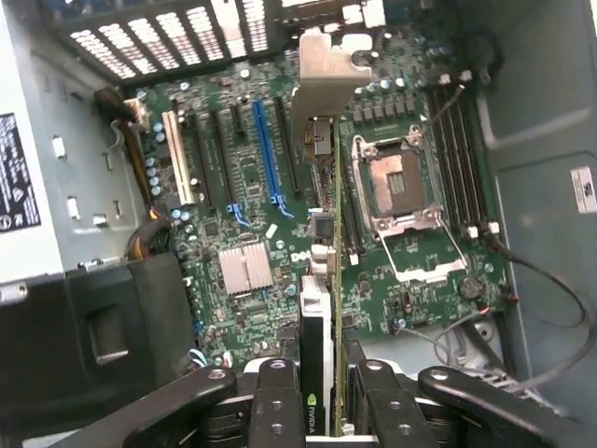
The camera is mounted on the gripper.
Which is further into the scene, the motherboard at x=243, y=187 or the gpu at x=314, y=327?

That would be the motherboard.

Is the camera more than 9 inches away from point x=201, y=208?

yes

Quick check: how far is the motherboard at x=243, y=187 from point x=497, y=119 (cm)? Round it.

Around 24 centimeters, point to point.

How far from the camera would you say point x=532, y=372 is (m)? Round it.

Close to 0.35 meters.

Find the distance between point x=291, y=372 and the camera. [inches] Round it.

About 4 inches.

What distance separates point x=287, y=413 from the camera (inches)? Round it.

Point x=287, y=413 sits about 3 inches away.

